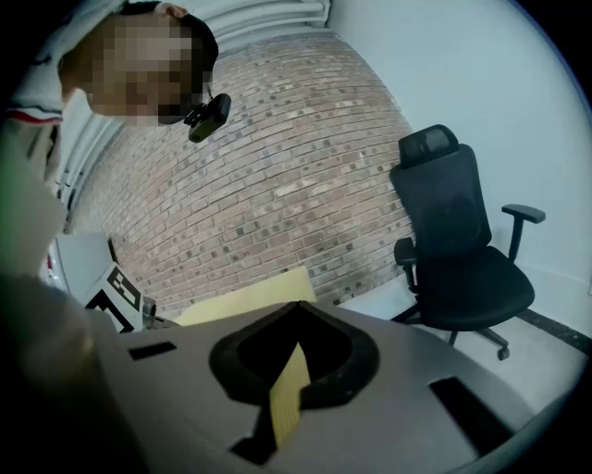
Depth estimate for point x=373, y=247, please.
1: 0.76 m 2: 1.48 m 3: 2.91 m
1
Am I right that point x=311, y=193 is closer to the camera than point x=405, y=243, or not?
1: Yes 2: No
2
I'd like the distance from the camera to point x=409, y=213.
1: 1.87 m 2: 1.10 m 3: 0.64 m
3
